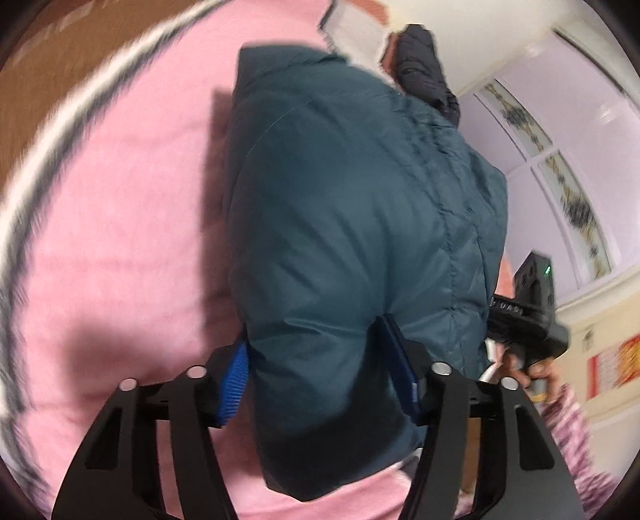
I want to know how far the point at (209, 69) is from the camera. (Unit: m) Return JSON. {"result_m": 0.192}
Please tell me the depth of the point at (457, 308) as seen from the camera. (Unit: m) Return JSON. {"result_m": 0.121}
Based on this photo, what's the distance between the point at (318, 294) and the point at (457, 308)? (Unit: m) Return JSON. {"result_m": 0.084}
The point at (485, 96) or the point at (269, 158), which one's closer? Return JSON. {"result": "point at (269, 158)"}
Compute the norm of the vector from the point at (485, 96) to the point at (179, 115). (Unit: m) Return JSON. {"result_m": 1.935}
